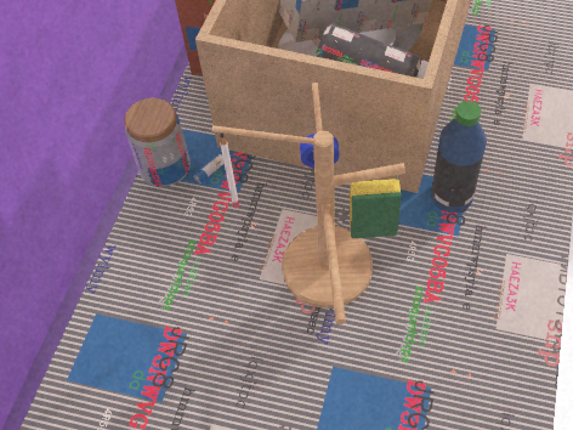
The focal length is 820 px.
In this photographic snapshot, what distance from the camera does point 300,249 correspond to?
42.72 inches

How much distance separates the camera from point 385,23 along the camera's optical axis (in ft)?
3.731

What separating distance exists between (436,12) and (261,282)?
0.563 m

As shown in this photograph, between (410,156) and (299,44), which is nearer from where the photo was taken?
(410,156)

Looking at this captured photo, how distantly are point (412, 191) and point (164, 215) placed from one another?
1.137ft

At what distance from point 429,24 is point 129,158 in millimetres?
912

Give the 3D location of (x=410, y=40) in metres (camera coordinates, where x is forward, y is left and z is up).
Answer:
(1.154, -0.178, 0.249)

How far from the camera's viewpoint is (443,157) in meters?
1.033

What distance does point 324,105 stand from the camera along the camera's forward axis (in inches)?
41.08

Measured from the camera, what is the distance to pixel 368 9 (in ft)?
3.621

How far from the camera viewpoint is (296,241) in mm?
1093

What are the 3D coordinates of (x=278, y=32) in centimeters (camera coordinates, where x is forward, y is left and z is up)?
(132.0, 1.3, 29.6)

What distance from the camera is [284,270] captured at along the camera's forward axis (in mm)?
1070

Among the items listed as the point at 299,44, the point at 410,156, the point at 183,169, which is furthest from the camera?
the point at 299,44

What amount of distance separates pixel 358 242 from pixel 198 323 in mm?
234

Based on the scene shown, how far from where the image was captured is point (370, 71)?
97.5 cm

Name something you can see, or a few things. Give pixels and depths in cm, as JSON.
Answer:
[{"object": "jar", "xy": [157, 141], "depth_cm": 108.6}, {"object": "bottle", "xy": [459, 159], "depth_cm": 101.6}, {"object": "sponge", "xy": [374, 208], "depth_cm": 92.8}]
